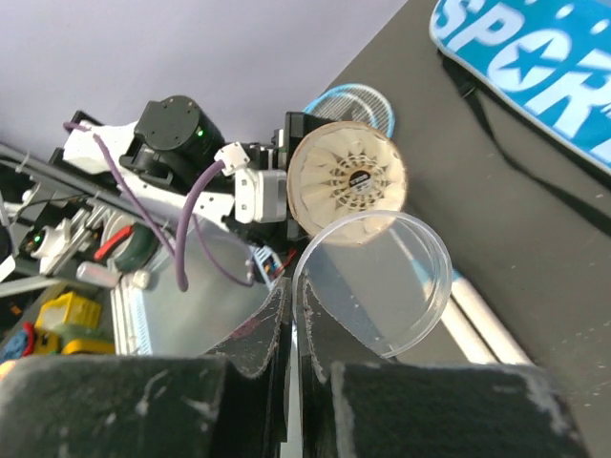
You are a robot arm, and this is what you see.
The surface at (491, 57) appears at a camera distance of 57.3 cm.
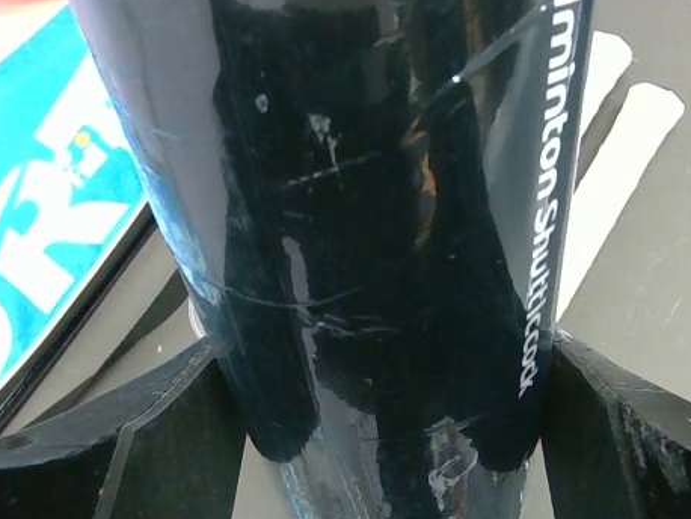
The surface at (24, 133) appears at a camera distance of 43.4 cm.
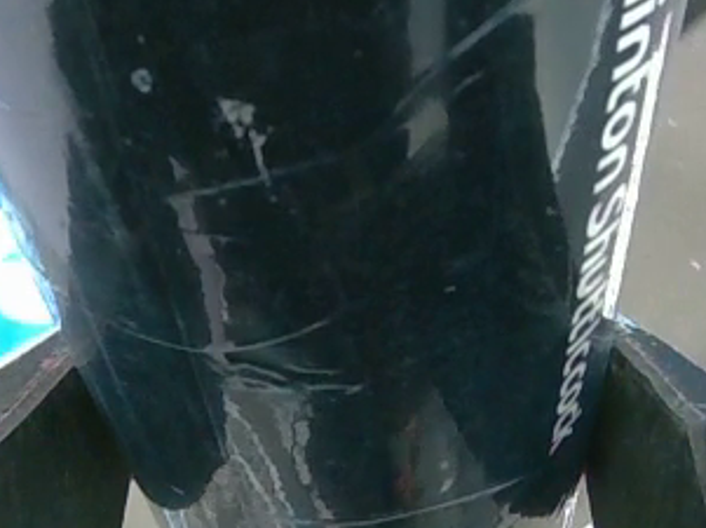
The surface at (341, 195) appears at a camera distance of 7.2 cm.
